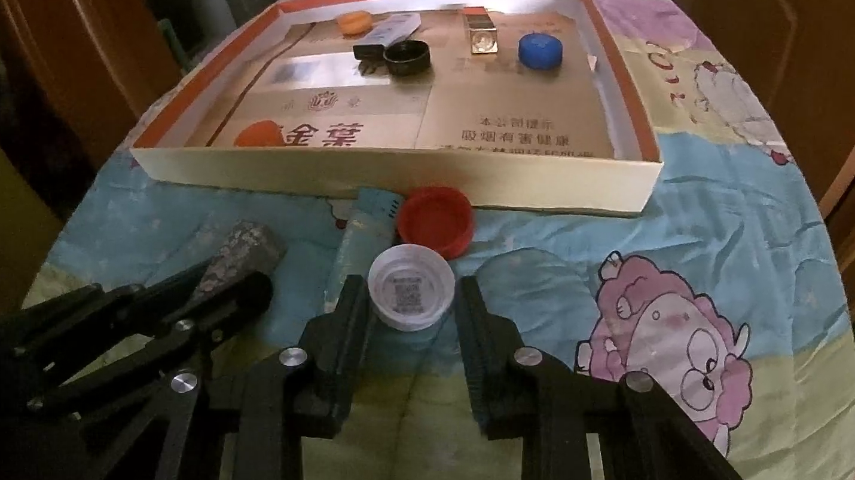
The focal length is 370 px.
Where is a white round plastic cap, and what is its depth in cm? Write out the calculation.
Pixel: (412, 287)
Edge pixels: (401, 244), (423, 330)
Size in the image = sqrt((423 - 401)^2 + (330 - 244)^2) = 89 px
Actual size ≈ 3.1 cm
Distance from the camera = focal length * actual size / size in the image = 370 * 3.1 / 89 = 12.9 cm
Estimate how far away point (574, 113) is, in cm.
18.9
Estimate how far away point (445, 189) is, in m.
0.152
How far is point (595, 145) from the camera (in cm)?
17.1
